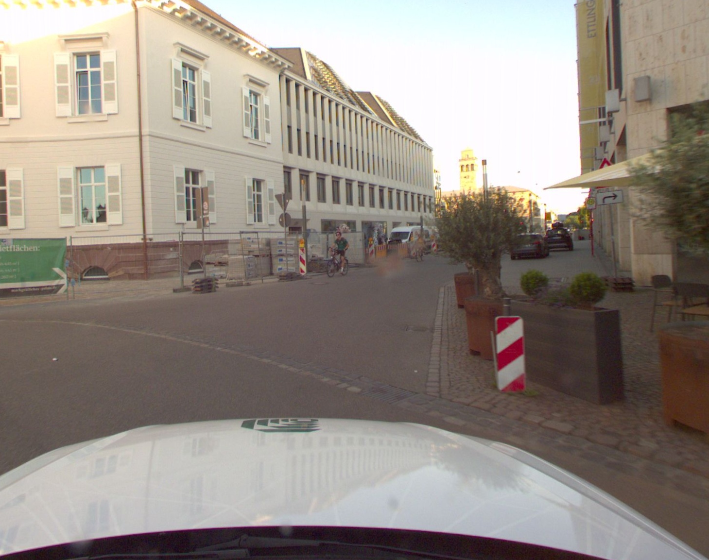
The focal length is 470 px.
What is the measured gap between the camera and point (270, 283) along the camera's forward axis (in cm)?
1691

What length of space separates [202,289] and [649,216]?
482 inches

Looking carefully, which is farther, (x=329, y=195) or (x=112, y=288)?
(x=329, y=195)

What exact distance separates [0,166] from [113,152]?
17.1 ft

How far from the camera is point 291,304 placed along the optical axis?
11.5 m

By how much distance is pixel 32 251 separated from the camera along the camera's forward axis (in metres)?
12.9

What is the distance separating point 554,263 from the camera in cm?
2366

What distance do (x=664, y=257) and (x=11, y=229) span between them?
77.5 ft

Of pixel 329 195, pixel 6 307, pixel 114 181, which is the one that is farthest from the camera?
pixel 329 195

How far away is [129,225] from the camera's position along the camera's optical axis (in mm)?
19883

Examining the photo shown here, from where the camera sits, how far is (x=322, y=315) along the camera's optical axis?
33.0ft

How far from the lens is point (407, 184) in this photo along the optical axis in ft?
180

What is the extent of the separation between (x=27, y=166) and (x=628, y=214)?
22.8 meters

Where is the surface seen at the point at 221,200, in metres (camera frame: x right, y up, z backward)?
(-7.25, 4.20, -24.31)

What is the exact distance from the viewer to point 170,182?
20799 millimetres

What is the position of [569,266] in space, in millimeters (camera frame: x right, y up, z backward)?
(8444, 642, -21040)

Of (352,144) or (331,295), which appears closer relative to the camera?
(331,295)

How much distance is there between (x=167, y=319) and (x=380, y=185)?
39784 millimetres

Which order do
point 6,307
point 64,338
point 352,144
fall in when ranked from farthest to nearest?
1. point 352,144
2. point 6,307
3. point 64,338

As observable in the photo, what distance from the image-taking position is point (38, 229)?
758 inches

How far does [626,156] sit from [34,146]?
74.3ft

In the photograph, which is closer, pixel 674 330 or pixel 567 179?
pixel 674 330

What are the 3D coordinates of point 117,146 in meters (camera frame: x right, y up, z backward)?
(-10.78, 5.94, -19.48)
